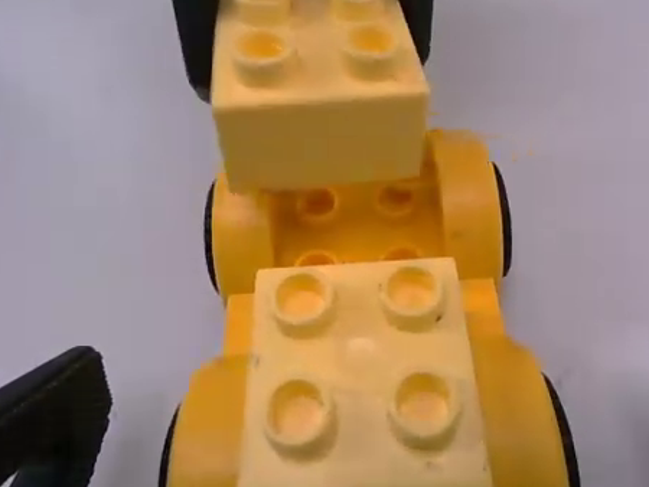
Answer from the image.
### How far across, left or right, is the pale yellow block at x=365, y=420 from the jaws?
Left by 2 millimetres.

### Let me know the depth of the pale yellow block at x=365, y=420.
Around 73 millimetres.

